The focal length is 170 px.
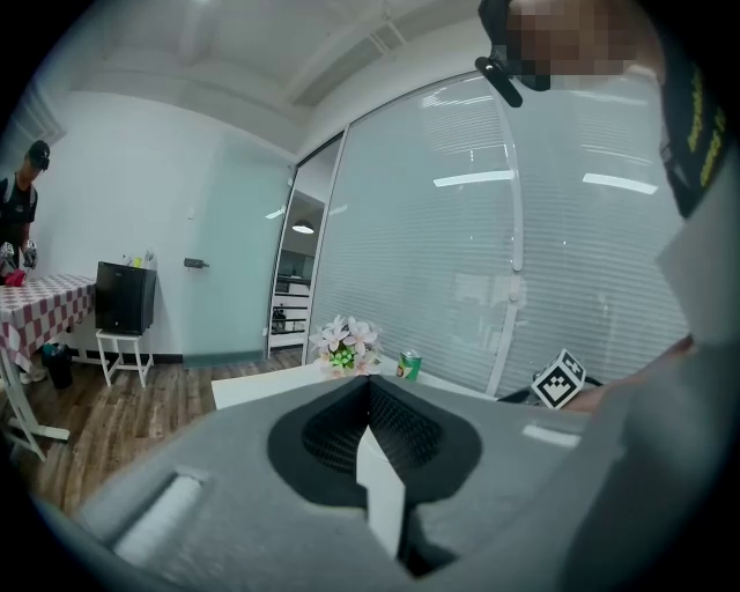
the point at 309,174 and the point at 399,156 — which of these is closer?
the point at 399,156

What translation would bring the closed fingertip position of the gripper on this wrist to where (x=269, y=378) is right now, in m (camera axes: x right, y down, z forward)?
(-0.276, 0.178, 0.295)

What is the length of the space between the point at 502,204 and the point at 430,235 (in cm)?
30.2

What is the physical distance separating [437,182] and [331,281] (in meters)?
0.795

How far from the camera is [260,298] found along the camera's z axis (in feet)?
5.669

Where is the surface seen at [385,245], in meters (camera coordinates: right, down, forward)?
(0.078, -0.231, 0.828)

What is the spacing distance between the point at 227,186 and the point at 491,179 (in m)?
2.119

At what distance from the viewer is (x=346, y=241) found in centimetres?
101.3

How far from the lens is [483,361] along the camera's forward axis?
1.700 ft

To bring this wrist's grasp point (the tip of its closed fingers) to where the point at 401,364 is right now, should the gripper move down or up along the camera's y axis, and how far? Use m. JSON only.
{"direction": "down", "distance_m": 0.154}

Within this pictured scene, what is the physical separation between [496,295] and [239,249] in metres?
2.044

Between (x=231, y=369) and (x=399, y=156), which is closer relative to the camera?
(x=399, y=156)

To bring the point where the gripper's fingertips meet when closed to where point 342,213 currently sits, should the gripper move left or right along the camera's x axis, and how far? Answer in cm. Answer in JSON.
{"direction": "left", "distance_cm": 18.0}

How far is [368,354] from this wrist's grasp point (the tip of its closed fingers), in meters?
0.276

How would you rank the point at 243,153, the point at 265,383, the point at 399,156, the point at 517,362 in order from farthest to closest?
the point at 243,153 > the point at 399,156 > the point at 517,362 > the point at 265,383

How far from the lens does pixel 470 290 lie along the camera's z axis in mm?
574

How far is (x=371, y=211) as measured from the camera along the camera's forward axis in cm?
90.1

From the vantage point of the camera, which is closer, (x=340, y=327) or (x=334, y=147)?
(x=340, y=327)

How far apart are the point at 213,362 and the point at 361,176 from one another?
2.168 m

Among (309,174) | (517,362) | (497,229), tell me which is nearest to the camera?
(517,362)

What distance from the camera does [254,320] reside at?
1.697 metres

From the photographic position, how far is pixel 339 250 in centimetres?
104.5

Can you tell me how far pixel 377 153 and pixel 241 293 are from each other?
1.748 meters

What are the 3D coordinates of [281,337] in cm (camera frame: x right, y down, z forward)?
(-121.2, 60.8, 221.5)

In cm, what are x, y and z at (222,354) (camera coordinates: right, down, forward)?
(-153.3, 64.2, 144.7)

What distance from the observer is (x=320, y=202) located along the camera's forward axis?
2.187 meters

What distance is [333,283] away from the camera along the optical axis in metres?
1.057
